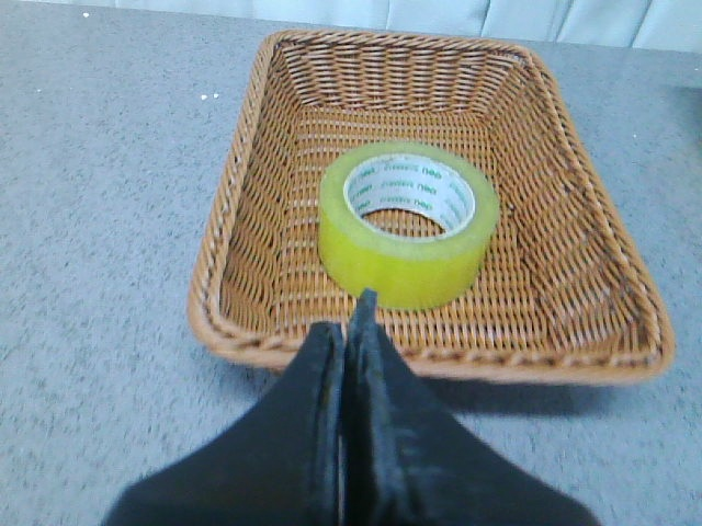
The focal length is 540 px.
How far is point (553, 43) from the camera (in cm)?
65.1
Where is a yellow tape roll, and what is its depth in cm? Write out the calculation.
Pixel: (415, 273)
Endpoints: (320, 223), (494, 227)
Size in pixels = √((494 - 320)² + (227 - 223)²) = 174 px
Real size ≈ 10.3 cm
Distance = focal length · real size / size in pixels = 540 · 10.3 / 174 = 32.0 cm
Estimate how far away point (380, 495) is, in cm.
6.4
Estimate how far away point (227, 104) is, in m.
0.50
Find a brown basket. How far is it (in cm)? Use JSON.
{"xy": [562, 306], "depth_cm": 33.1}
